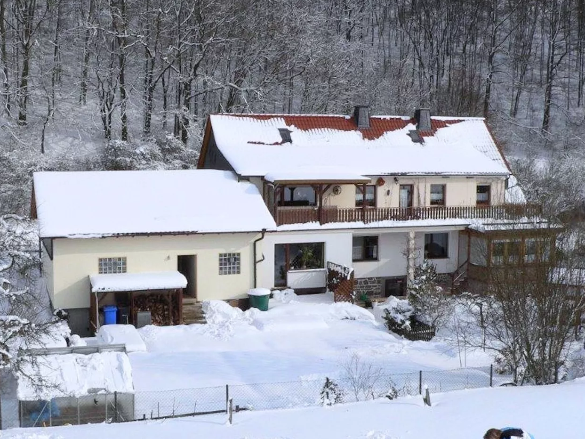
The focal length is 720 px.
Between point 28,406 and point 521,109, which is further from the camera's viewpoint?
point 521,109

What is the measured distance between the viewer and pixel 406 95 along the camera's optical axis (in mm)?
51588

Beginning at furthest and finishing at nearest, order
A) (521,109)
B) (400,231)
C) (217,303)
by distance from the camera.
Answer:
(521,109) > (400,231) > (217,303)

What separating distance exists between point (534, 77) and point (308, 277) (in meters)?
46.6

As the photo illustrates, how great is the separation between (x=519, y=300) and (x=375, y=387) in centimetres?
415

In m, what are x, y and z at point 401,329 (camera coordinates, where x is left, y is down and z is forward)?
(-3.46, 3.48, 22.81)

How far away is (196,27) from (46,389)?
32.2m

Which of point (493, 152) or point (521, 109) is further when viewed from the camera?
point (521, 109)

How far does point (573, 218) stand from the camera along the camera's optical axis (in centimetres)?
3177

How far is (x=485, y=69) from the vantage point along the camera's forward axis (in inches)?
2552

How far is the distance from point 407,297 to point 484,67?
44182mm

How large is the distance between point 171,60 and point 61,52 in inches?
387

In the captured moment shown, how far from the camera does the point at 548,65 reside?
59.5 metres

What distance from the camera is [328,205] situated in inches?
1156

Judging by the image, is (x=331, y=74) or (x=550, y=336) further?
(x=331, y=74)

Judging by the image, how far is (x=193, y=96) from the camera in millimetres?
42959

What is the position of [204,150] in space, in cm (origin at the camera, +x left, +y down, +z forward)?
(400, -317, 3268)

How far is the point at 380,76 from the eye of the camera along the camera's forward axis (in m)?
56.0

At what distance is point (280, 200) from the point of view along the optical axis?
28.8m

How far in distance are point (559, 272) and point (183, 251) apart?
12104mm

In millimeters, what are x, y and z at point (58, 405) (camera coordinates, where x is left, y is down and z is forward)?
(4835, 3840, 14611)

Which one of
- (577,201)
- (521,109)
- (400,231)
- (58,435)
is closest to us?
(58,435)

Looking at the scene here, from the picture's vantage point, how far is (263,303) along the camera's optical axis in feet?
80.6
